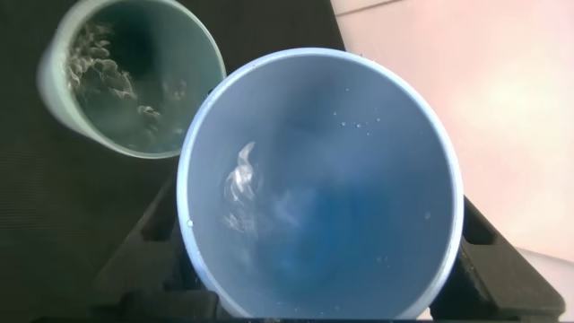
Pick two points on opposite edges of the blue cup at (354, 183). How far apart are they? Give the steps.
Actual span ≈ 7.1 cm
Edge pixels: (177, 181), (461, 185)
Span in pixels = √((461 − 177)² + (185 − 181)²) = 284 px
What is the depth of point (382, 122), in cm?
9.4
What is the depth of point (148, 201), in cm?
23.4
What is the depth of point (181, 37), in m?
0.151
